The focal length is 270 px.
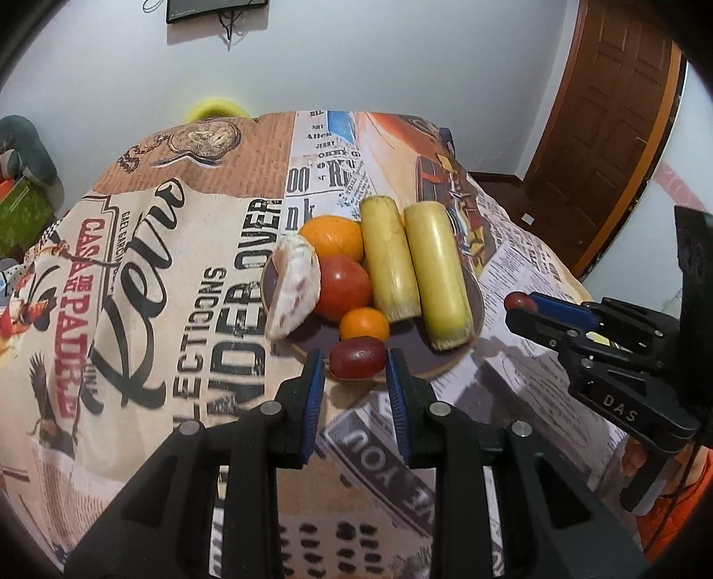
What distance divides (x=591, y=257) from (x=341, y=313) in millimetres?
1294

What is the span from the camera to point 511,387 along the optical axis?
0.637ft

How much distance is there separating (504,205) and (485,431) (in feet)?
6.305

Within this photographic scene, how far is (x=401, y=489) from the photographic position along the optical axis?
137 millimetres

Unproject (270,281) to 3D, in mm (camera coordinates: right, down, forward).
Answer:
(-69, -5, 214)

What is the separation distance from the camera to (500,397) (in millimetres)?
187

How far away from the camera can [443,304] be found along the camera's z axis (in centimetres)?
18.5

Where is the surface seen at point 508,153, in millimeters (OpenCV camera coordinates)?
(1143, -1006, 1653)

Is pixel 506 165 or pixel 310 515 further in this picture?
pixel 506 165

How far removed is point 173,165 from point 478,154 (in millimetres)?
1839

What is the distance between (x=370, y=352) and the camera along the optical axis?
0.110m

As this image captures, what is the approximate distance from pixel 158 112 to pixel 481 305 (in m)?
1.300

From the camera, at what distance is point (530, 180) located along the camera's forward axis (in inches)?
67.89

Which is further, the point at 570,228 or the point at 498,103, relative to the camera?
the point at 570,228

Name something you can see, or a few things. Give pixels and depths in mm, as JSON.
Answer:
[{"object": "plate", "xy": [478, 307], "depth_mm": 223}, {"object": "tomato", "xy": [343, 289], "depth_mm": 188}, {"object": "white wedge", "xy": [294, 285], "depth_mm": 159}, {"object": "worktop", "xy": [187, 312], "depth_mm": 200}]

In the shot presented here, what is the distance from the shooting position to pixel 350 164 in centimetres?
37.1

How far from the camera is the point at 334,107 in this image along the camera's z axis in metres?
1.065

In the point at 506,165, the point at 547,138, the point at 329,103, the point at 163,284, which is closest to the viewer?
the point at 163,284
